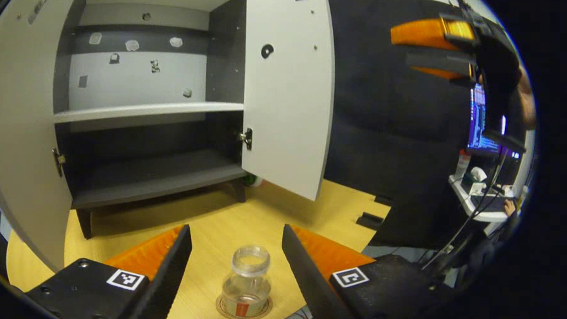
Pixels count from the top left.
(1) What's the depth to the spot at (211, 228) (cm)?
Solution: 45.3 cm
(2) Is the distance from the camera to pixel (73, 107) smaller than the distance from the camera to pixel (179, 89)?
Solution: yes
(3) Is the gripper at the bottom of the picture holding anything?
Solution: It doesn't appear to be gripping anything, though a clear container sits between its open fingers.
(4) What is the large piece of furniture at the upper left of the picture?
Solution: It is a cabinet with its doors open, showing its shelves.
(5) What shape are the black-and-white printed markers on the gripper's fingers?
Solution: Roughly square
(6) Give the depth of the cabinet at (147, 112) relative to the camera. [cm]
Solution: 31.1 cm
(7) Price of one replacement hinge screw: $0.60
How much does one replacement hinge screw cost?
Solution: One replacement hinge screw costs $0.60.
